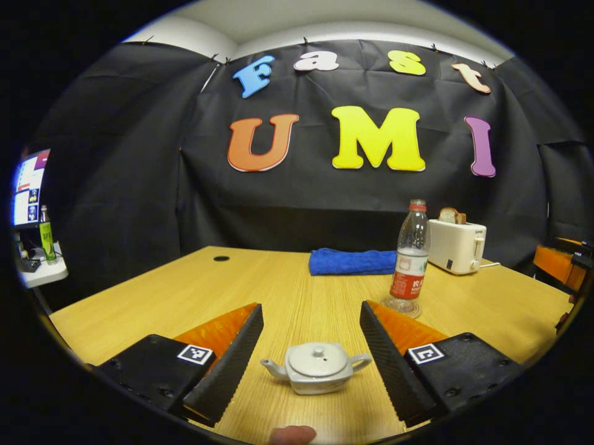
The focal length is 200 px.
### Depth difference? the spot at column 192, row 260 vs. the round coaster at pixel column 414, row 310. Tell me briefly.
25.5 centimeters farther.

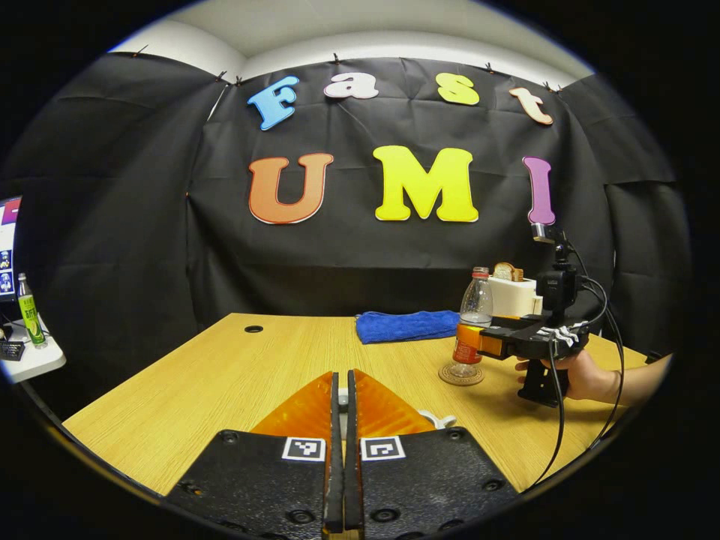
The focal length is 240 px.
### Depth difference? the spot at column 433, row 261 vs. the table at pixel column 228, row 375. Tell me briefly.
36.2 centimeters farther.

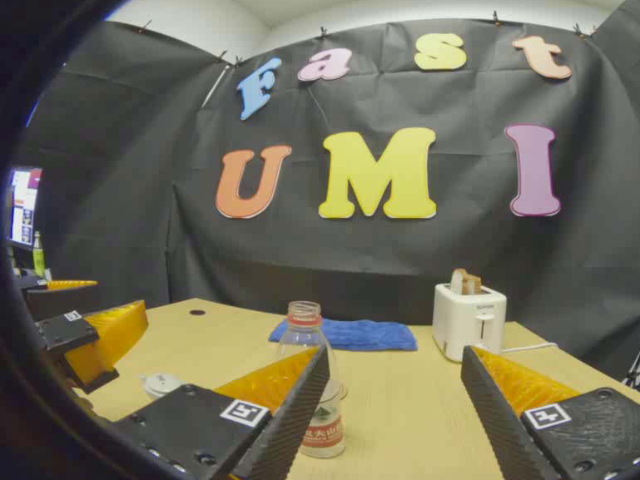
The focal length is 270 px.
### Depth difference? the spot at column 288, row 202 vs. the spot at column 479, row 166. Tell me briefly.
22.0 centimeters farther.

